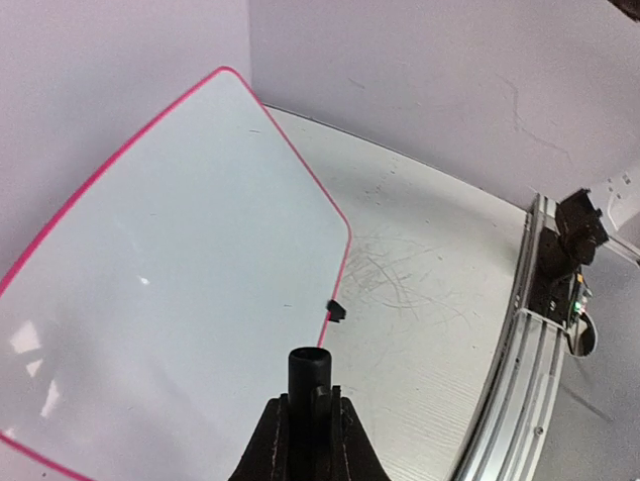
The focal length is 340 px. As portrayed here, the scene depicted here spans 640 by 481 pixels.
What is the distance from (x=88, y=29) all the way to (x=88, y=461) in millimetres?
597

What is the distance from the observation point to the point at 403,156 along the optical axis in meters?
0.699

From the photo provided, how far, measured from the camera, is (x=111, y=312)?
21.0 centimetres

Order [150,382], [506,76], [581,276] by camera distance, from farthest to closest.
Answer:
[506,76]
[581,276]
[150,382]

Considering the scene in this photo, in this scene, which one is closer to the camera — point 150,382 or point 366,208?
point 150,382

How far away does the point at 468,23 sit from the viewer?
18.92 inches

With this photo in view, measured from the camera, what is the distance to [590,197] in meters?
0.387

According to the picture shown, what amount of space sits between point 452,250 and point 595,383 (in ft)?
1.068

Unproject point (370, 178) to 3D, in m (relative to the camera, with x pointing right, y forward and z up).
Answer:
(0.097, 0.641, 0.117)

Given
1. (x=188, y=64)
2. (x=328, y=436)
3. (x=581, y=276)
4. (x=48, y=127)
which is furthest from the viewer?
(x=188, y=64)

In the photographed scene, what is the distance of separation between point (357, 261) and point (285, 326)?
0.193 meters

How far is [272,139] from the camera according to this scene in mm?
399

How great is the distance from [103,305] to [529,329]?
0.517 m

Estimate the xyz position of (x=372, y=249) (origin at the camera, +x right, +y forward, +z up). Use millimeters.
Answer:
(82, 528, -13)

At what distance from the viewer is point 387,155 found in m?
0.695

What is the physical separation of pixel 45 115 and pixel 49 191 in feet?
0.461

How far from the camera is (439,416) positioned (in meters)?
0.363

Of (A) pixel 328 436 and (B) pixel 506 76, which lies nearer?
(A) pixel 328 436

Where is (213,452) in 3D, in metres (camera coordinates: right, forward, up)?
(-0.089, 0.245, -0.180)

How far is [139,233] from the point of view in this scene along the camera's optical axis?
0.243m

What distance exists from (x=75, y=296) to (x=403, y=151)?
68.7 centimetres

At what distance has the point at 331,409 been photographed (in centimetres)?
8.2
